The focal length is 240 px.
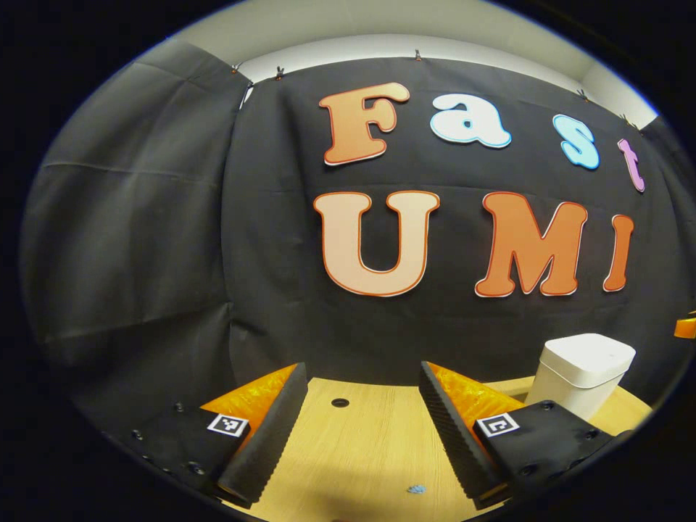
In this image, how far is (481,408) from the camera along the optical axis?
0.073m

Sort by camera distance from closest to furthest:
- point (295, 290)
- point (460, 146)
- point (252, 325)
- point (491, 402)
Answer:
point (491, 402) < point (460, 146) < point (252, 325) < point (295, 290)

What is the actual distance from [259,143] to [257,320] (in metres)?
0.596

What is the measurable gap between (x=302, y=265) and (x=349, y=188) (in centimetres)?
28.4

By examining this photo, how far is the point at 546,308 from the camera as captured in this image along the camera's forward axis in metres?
0.455

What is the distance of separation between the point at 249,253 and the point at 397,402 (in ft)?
2.137

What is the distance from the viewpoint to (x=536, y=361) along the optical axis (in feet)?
1.643

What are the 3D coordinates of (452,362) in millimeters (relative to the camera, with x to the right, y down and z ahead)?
(313, 350, 594)

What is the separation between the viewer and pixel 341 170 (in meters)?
0.589

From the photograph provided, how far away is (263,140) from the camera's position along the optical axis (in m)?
0.601

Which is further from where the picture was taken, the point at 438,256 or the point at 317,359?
the point at 317,359

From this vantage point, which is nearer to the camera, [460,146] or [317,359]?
[460,146]

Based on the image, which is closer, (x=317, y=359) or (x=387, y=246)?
(x=387, y=246)

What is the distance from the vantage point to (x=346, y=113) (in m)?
0.568

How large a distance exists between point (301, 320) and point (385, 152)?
601 millimetres

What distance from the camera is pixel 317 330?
2.248ft

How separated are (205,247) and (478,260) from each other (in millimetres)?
701

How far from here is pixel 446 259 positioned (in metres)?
0.544

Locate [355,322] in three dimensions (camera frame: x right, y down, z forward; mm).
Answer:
(20, 200, 645)

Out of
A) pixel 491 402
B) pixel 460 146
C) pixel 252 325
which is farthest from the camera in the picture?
pixel 252 325

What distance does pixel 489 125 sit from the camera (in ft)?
1.493

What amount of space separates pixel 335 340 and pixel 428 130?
0.745 metres

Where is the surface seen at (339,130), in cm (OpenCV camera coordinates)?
(-3.1, -43.0, 57.8)
